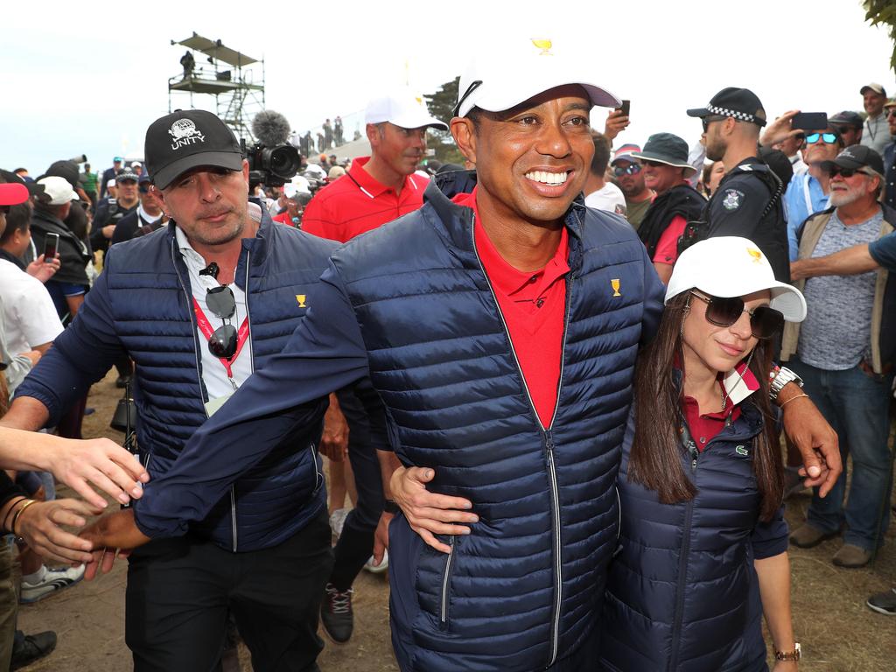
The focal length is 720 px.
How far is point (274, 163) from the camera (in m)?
4.30
